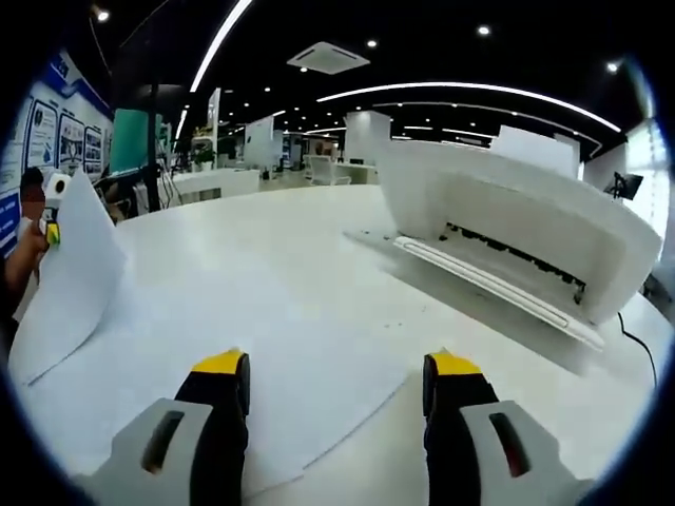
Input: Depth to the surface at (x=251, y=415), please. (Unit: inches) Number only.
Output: 3.5
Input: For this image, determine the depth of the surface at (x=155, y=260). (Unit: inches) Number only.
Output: 8.9
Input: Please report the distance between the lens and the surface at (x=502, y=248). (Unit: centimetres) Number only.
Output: 25.6
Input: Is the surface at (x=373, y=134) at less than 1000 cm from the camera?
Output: yes
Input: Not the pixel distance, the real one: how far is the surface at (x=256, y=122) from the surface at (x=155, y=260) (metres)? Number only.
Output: 2.738
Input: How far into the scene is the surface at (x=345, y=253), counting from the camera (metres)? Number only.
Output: 0.281
